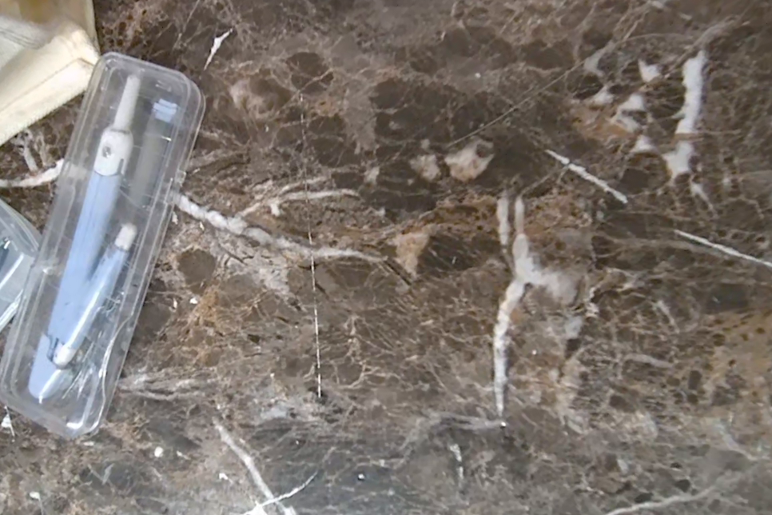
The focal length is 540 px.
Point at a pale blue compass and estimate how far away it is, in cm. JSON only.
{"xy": [89, 242], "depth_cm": 20.9}
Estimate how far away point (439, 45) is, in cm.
19.7
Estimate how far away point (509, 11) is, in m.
0.192
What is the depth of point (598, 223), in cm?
18.1
